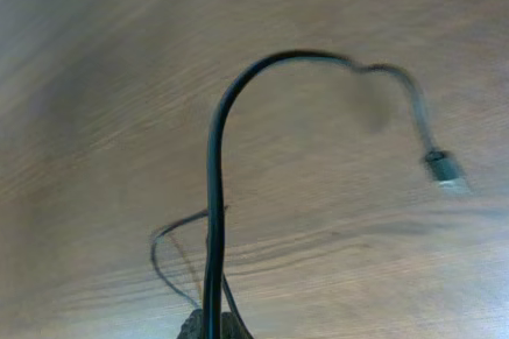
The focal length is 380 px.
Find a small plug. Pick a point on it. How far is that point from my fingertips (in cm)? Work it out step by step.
Where the fingertips would meet: pixel (216, 330), depth: about 9.5 cm
Small plug: pixel (446, 172), depth: about 27.6 cm
Forward = object depth - fingertip depth = 27.6 - 9.5 = 18.1 cm
Right of the fingertips: about 16.9 cm
Down from the fingertips: about -4.8 cm
Total distance = sqrt(forward^2 + right^2 + down^2) = sqrt(18.1^2 + 16.9^2 + (-4.8)^2) = 25.2 cm
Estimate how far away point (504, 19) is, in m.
0.247
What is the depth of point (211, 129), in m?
0.353
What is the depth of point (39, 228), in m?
0.484
